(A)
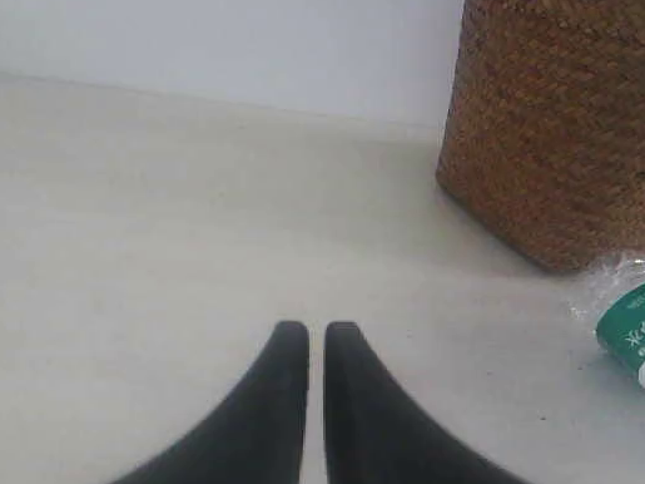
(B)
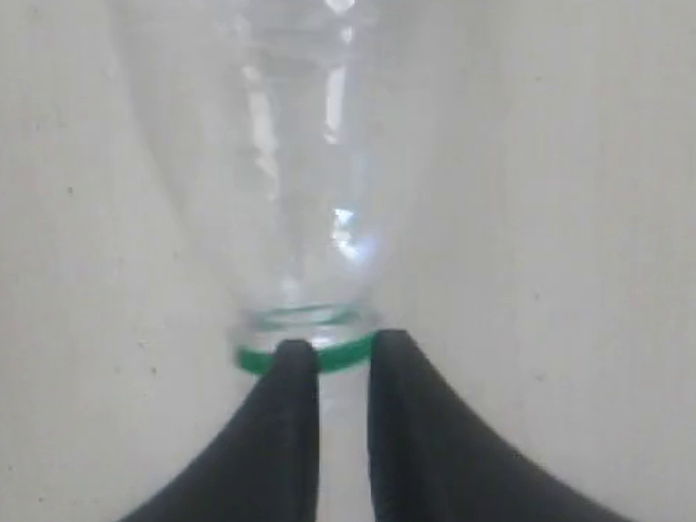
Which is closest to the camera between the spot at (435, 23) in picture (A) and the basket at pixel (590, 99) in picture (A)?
the basket at pixel (590, 99) in picture (A)
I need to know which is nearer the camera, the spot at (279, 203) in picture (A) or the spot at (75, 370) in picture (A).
the spot at (75, 370) in picture (A)
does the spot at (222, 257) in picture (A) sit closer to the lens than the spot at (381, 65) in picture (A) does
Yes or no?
yes
